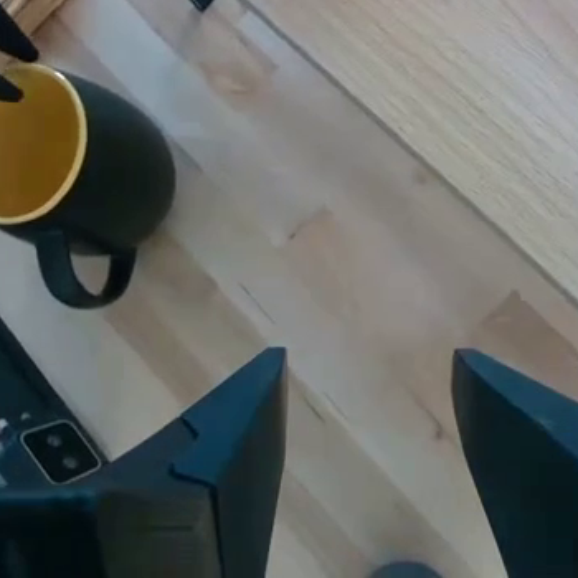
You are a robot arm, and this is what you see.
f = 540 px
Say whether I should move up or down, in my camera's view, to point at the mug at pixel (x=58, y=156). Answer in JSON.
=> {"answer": "up"}
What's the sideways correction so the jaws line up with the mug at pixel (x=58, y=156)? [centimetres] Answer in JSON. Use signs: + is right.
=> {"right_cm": -17.5}
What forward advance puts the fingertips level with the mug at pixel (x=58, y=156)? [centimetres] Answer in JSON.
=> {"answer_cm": 22.8}
